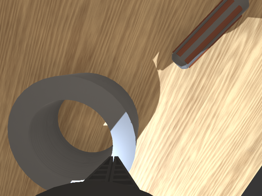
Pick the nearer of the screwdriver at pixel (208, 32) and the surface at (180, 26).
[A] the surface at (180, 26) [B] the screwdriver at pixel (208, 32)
[B] the screwdriver at pixel (208, 32)

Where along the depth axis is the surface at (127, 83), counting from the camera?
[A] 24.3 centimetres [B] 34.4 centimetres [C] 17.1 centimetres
[C] 17.1 centimetres

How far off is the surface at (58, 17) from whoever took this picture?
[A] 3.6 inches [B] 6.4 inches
[B] 6.4 inches

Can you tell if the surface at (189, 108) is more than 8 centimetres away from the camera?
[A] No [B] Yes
[B] Yes

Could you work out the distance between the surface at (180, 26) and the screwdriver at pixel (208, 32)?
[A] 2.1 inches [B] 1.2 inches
[B] 1.2 inches

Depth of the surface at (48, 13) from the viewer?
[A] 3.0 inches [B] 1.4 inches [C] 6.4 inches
[C] 6.4 inches

